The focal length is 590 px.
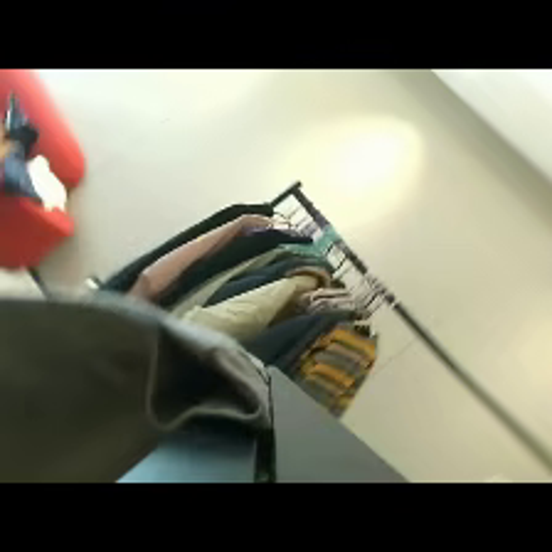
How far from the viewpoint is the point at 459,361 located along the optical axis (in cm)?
198.1

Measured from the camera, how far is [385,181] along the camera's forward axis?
2.146 m

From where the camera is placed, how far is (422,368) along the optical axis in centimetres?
197.7

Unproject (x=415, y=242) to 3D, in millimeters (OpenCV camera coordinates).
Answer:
(555, -153, 2084)

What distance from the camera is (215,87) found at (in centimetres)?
229.5

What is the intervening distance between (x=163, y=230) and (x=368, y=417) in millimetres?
973

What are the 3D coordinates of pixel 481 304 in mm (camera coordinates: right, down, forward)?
(768, 62, 2028)

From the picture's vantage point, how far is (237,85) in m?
2.291

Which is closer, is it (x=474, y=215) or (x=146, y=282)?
(x=146, y=282)

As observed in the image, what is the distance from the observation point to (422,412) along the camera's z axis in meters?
1.942

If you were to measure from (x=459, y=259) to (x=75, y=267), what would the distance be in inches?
53.81

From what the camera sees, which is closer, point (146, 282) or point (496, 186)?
point (146, 282)

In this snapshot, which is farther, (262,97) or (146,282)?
(262,97)

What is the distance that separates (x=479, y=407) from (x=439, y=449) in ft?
0.631

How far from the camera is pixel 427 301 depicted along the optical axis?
2030 mm

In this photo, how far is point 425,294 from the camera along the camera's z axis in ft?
6.686

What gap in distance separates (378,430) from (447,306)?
48.3cm

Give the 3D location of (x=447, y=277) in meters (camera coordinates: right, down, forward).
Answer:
(0.657, -0.031, 2.052)

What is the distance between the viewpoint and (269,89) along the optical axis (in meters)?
2.274

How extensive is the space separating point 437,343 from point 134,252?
110.8cm

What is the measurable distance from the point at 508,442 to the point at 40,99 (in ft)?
6.585
